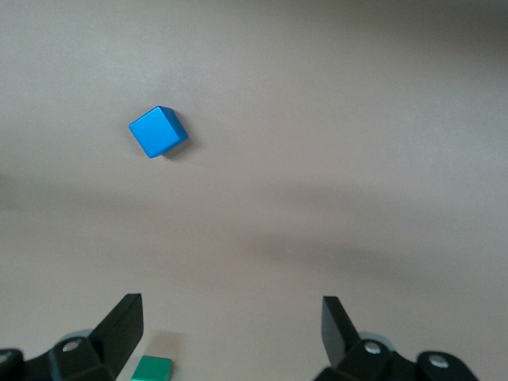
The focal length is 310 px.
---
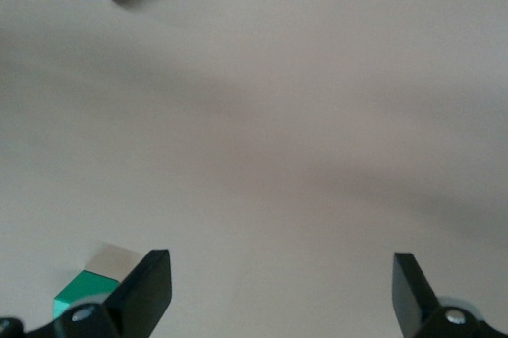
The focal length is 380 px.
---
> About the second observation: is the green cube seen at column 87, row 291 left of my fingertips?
yes
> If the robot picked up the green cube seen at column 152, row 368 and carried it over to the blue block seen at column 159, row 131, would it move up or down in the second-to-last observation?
up
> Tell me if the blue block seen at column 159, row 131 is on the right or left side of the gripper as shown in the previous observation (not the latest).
left
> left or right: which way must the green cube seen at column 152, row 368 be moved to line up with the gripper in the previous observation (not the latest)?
right
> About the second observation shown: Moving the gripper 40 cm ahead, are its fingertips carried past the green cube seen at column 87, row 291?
yes
